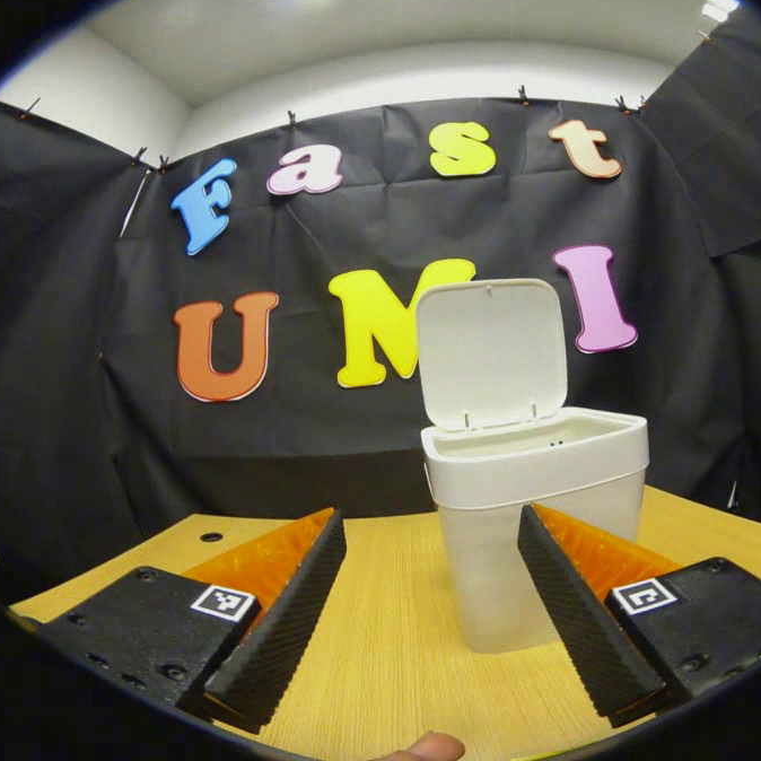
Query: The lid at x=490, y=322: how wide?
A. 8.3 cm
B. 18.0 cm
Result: B
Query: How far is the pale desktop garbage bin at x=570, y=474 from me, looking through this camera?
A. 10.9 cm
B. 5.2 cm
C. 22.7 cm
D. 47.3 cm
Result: C
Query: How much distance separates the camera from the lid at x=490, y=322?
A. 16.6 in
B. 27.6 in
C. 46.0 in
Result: A
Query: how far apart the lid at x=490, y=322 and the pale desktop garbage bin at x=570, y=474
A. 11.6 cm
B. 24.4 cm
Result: B
